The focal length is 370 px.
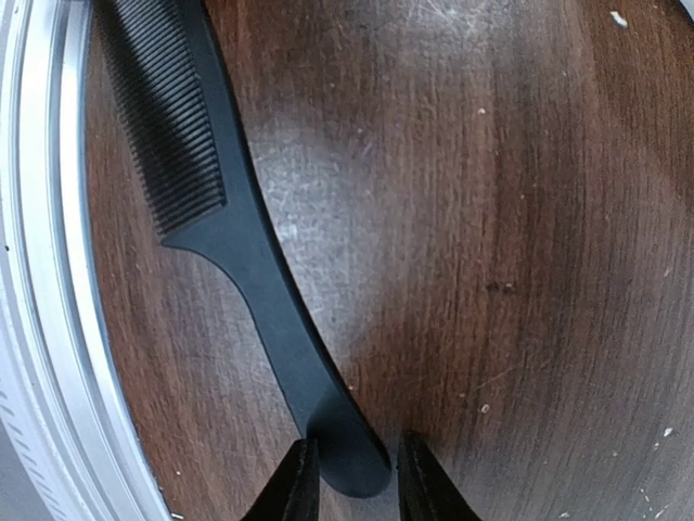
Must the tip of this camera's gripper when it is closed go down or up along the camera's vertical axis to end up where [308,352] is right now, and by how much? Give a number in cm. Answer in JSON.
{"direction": "up", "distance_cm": 3.1}

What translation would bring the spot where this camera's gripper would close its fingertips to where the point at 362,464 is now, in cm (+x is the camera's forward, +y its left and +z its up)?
(0.3, -0.1, -0.5)

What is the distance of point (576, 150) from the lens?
71mm

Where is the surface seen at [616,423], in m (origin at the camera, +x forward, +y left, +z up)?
(0.081, -0.077, -0.048)

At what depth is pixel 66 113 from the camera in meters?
0.091

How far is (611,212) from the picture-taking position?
0.072 metres

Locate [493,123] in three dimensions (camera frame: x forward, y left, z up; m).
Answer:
(0.073, -0.031, 0.030)

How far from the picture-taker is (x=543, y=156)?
0.073m

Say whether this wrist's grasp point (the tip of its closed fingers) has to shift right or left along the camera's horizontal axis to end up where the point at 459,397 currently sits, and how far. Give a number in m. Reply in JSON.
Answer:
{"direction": "right", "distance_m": 0.026}

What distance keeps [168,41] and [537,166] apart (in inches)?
3.96

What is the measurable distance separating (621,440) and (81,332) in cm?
18.3

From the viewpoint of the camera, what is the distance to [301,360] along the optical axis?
0.092m

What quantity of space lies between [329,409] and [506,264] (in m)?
0.059

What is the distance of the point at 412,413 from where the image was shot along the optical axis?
90mm

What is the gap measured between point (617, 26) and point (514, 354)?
3.44 inches

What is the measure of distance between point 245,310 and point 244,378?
2.0 cm

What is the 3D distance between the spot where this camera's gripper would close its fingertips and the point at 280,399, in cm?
2.7

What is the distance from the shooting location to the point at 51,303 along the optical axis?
106mm

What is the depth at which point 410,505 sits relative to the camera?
0.259 ft

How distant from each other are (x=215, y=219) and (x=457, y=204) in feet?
0.192

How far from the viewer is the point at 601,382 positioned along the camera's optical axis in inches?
3.14

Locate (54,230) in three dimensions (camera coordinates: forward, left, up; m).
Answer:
(0.100, 0.104, 0.010)
